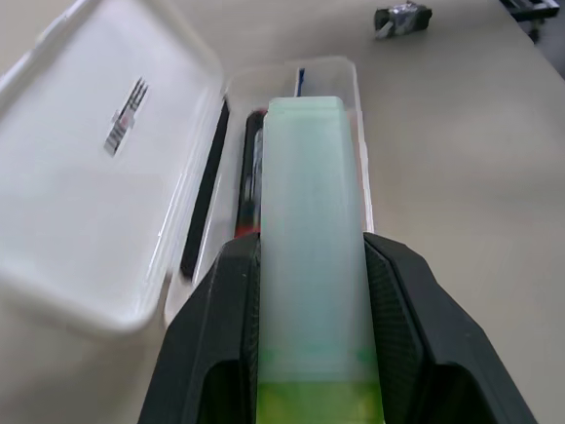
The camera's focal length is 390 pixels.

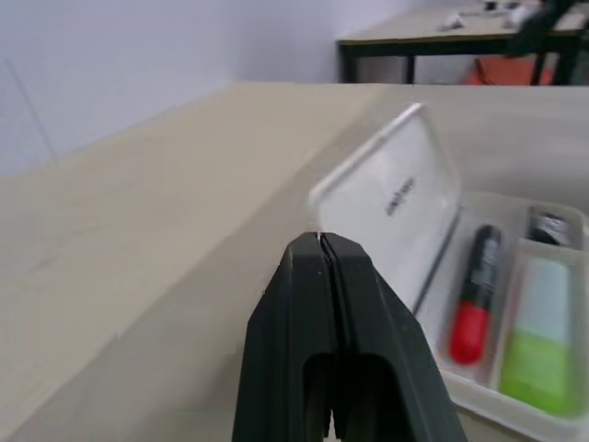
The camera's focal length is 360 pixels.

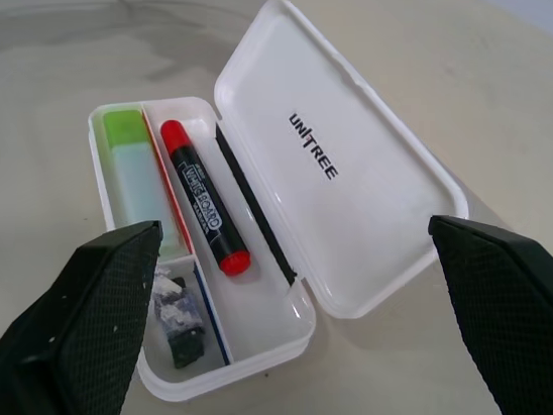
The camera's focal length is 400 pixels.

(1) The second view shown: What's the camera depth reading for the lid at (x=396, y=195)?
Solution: 0.225m
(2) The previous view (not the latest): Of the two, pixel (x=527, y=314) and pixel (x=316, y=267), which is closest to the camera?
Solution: Pixel (x=316, y=267)
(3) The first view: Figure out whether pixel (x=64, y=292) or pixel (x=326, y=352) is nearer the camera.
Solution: Pixel (x=326, y=352)
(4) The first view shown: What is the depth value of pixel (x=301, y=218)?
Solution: 0.092m
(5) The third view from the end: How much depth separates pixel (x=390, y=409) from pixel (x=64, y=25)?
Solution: 0.101m
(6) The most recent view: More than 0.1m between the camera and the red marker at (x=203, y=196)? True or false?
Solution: True
